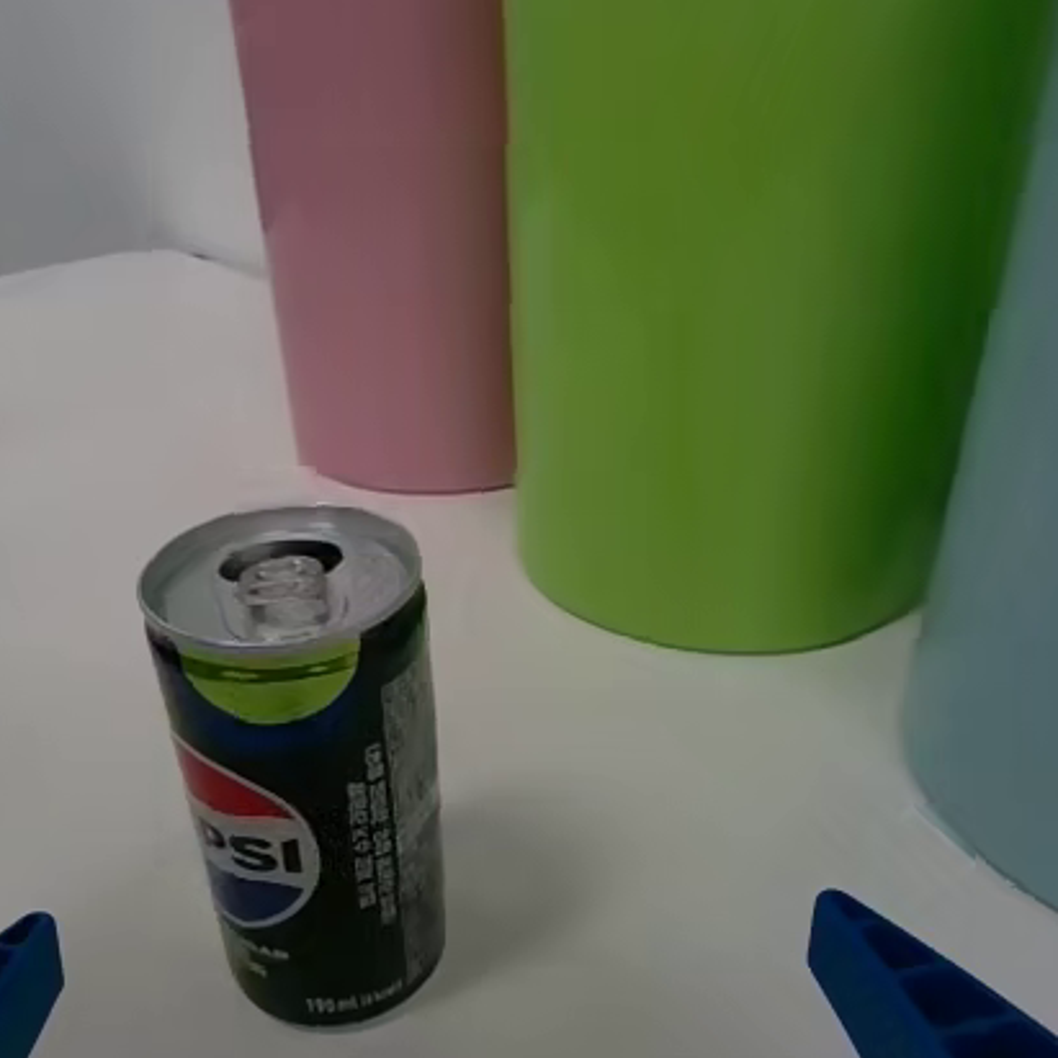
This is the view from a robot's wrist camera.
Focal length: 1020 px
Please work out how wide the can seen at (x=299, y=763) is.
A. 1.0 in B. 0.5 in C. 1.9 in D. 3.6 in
C

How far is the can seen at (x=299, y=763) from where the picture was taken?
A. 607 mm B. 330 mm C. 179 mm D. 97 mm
C

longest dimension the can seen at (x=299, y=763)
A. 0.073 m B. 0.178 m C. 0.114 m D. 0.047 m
C

